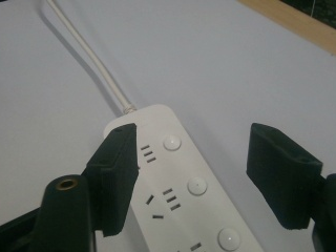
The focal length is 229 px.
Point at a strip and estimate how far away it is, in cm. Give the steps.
Position in the image: (183, 193)
Edges: (137, 219), (210, 171)
Span in the image = √((210 − 137)² + (219 − 171)²) = 87 px
Actual span ≈ 6.6 cm
Depth = focal length × actual span / span in the image = 229 × 6.6 / 87 = 17.4 cm
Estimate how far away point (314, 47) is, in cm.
31.8
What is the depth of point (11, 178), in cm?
20.6
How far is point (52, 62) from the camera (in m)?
0.294
